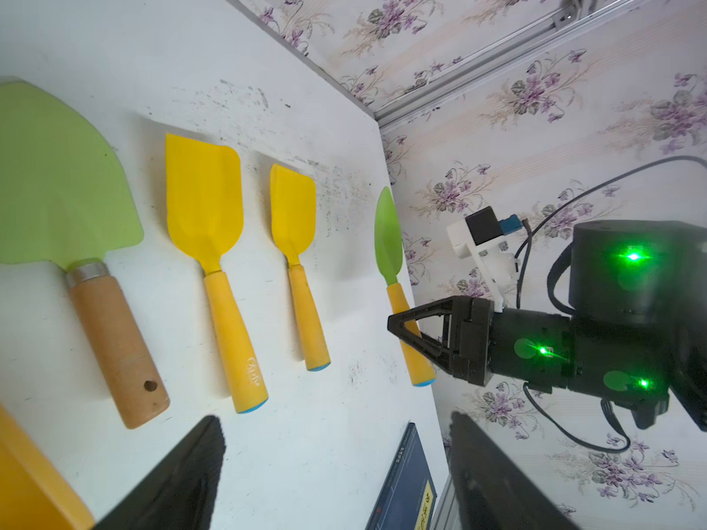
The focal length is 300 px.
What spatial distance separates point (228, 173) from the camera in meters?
0.250

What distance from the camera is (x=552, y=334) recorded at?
0.243 meters

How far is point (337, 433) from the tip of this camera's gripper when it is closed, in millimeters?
284

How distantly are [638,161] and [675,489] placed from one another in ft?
1.772

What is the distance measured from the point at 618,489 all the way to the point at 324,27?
0.922 meters

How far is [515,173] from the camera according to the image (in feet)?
2.035

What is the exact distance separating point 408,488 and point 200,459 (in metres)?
0.458

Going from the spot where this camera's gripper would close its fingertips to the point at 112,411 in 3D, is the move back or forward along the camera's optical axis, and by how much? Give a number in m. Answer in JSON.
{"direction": "forward", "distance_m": 0.076}

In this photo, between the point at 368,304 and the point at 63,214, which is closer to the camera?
the point at 63,214

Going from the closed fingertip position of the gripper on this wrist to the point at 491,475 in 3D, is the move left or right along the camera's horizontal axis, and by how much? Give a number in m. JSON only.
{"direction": "right", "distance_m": 0.036}

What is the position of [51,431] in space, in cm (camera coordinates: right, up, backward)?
(-15.7, -8.1, -14.9)

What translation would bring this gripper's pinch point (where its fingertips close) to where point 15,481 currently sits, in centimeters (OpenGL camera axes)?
(-12.0, -2.4, -0.8)

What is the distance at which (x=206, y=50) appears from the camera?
0.940 feet

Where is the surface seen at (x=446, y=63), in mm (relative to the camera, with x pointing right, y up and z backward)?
(186, 382, -603)

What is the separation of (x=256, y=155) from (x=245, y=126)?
2.9 cm

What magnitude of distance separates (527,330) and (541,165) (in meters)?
0.477

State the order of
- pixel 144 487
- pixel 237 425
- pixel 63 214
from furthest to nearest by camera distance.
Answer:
pixel 237 425, pixel 63 214, pixel 144 487

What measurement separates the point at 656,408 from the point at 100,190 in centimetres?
39.1

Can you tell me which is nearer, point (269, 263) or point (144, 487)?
point (144, 487)

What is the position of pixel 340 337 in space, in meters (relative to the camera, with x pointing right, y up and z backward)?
(-0.018, -0.088, -0.384)

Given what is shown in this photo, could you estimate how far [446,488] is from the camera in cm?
58.8

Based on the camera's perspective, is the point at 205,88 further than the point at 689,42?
No

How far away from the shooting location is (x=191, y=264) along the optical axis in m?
0.231

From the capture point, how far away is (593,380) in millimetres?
224

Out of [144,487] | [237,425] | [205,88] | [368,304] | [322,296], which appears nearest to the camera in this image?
[144,487]

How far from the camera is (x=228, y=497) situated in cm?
22.3

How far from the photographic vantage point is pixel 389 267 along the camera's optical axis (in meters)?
0.340
